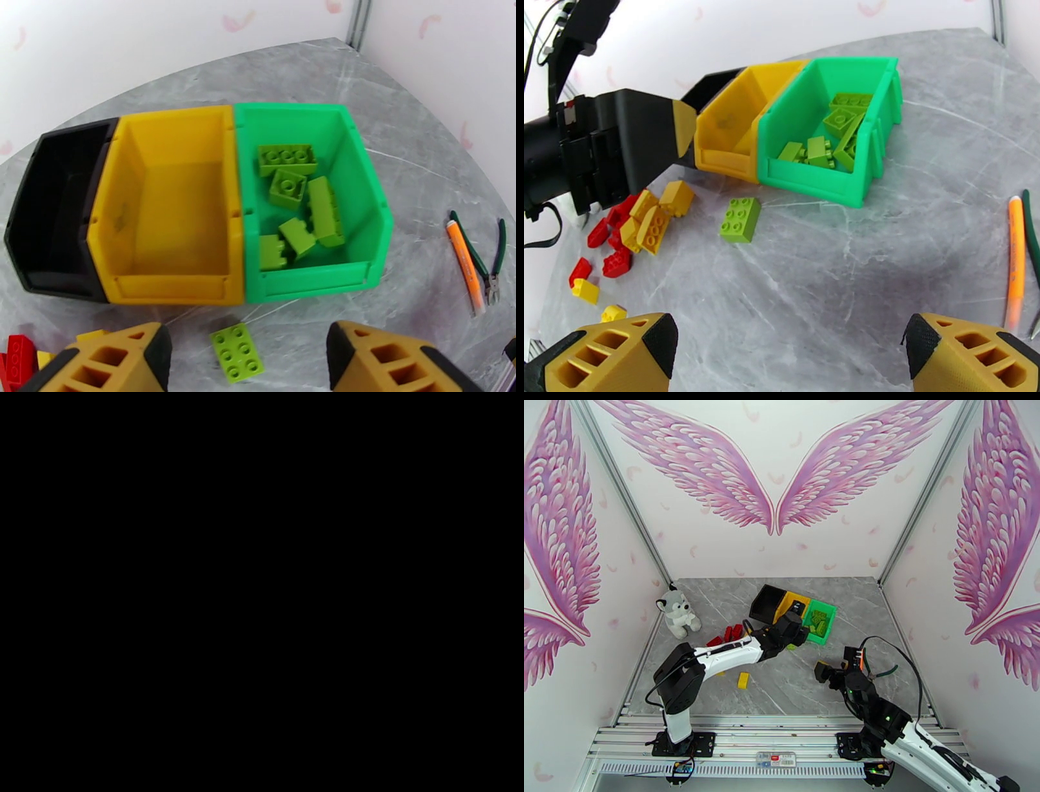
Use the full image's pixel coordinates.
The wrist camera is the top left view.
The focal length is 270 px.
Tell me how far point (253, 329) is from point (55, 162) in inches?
11.94

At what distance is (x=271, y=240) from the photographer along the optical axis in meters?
0.23

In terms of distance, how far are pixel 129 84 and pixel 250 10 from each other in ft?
0.82

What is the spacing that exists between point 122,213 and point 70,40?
29.3 cm

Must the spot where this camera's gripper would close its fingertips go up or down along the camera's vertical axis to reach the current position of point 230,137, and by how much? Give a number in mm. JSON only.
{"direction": "up", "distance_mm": 105}

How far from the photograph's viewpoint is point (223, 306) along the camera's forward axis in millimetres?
236

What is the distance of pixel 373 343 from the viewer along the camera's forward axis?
6.8 cm

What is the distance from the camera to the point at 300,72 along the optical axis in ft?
1.40

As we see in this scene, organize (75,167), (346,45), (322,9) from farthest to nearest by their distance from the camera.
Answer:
(346,45)
(322,9)
(75,167)

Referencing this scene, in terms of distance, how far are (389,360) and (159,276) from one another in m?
0.18

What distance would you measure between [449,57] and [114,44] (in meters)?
0.59

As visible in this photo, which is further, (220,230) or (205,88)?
(205,88)

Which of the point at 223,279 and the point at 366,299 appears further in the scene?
the point at 366,299

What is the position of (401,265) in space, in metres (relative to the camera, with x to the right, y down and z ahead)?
(0.166, 0.070, 0.256)

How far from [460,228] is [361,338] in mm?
306

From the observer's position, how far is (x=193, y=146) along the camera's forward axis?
0.29 metres

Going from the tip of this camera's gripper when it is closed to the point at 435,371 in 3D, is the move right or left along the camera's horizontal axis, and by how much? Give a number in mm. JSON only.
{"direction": "right", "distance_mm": 47}

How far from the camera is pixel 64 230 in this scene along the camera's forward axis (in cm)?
26.6

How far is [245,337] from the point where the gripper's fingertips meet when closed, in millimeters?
131

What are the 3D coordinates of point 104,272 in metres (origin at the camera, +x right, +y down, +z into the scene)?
(-0.118, 0.057, 0.192)

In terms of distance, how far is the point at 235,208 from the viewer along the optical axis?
199 mm

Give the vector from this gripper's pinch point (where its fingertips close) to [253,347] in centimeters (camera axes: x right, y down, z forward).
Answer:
(0.1, 7.2, 11.0)

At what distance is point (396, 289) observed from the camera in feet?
0.80

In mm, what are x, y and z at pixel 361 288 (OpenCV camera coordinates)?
(101, 77, 219)

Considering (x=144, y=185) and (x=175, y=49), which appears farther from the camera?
(x=175, y=49)

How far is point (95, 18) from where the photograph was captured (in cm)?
26.9

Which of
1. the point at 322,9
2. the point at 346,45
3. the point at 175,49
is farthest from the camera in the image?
the point at 346,45
